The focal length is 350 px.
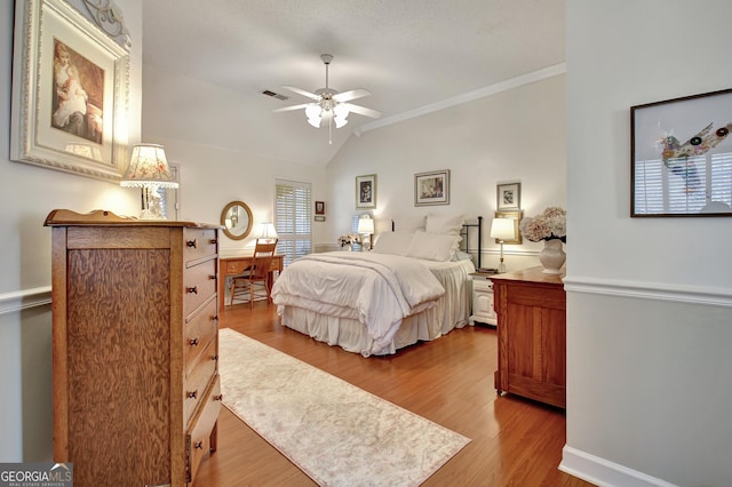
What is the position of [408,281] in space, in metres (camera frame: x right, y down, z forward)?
(0.43, 0.38, 3.43)

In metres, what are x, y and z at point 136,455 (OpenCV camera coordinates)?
(-0.83, 0.77, 1.25)

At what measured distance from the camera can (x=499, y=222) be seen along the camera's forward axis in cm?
428

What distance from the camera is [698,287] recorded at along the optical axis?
1.40 m

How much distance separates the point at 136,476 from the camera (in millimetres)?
1255

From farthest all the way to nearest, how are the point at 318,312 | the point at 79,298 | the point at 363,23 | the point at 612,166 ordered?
the point at 318,312 > the point at 363,23 > the point at 612,166 > the point at 79,298

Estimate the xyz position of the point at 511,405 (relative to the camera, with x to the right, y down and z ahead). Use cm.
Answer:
(99, 110, 235)

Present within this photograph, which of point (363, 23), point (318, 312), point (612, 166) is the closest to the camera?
point (612, 166)

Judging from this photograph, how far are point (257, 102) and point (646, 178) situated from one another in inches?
193

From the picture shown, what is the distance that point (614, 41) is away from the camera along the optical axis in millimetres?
1571

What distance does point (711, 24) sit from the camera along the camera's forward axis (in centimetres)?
137

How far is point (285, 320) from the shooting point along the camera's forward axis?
4.26m

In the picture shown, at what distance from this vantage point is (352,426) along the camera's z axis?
2080 mm

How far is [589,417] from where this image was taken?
5.57ft

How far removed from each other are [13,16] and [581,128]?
7.60 feet

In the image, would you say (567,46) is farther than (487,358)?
No

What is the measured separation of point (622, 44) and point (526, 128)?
301 centimetres

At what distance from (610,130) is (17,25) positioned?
237 cm

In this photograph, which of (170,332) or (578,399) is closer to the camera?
(170,332)

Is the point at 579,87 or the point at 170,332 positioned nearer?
the point at 170,332

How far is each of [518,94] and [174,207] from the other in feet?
16.3

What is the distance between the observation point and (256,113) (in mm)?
5289

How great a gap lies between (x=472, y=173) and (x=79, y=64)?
4.40 metres
